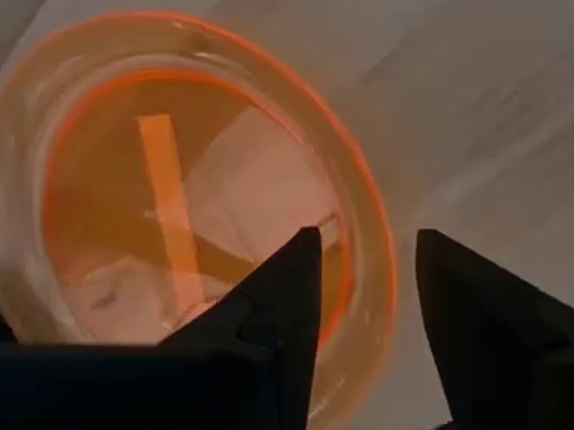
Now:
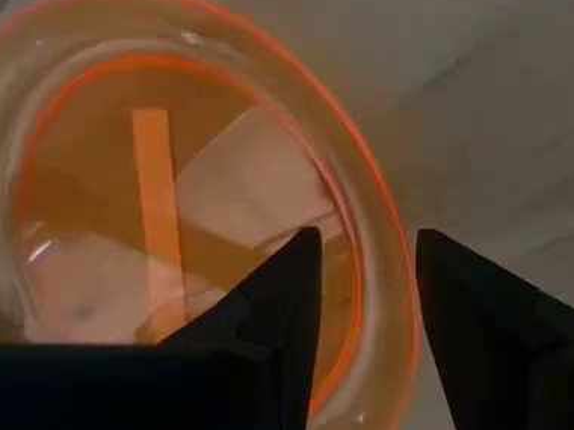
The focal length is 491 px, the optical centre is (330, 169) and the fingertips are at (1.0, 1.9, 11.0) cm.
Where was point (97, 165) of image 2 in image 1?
[111, 170]
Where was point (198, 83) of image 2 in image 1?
[193, 89]
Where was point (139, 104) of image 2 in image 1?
[145, 113]
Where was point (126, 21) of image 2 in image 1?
[127, 43]
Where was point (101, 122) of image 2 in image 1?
[112, 133]
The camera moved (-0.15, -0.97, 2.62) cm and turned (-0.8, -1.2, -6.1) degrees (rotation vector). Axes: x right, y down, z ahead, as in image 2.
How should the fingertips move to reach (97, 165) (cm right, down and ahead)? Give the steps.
In image 1: (111, 170)
Lens distortion: small
Without the rotation = (111, 170) rotated by (0.8, 1.2, 6.1) degrees = (125, 141)
Parallax in x = 125 - 97 = 28 px
Pixels from centre = 125 - 330 = -205 px
Depth = (focal length * move right - pixels from centre * move ahead) / parallax = (491 * (-0.15) - (-205) * 2.62) / 28 = (-73.65 - (-537.1)) / 28 = 463.45 / 28 = 16.6 cm
Right of the camera = (x - centre x) * depth / focal length = (97 - 330) * 16.6 / 491 = -7.9 cm
Down from the camera = (y - centre y) * depth / focal length = (165 - 169) * 16.6 / 491 = -0.1 cm
From the fingertips = (right, down, depth) - fingertips = (-7.9, -0.1, 16.6) - (1.0, 1.9, 11.0) = (-8.9, -2.0, 5.6) cm
Would the fingertips close on that exact spot? no
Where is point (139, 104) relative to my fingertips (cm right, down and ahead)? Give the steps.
In image 1: (145, 113)
Lens distortion: small
Without the rotation = (145, 113) rotated by (0.8, 1.2, 6.1) degrees = (164, 88)
Parallax in x = 164 - 139 = 25 px
Pixels from centre = 164 - 330 = -166 px
Depth = (focal length * move right - pixels from centre * move ahead) / parallax = (491 * (-0.15) - (-166) * 2.62) / 25 = (-73.65 - (-434.92)) / 25 = 361.27 / 25 = 14.5 cm
Right of the camera = (x - centre x) * depth / focal length = (139 - 330) * 14.5 / 491 = -5.6 cm
Down from the camera = (y - centre y) * depth / focal length = (104 - 169) * 14.5 / 491 = -1.9 cm
From the fingertips = (right, down, depth) - fingertips = (-5.6, -1.9, 14.5) - (1.0, 1.9, 11.0) = (-6.6, -3.8, 3.5) cm
Would the fingertips close on that exact spot? no
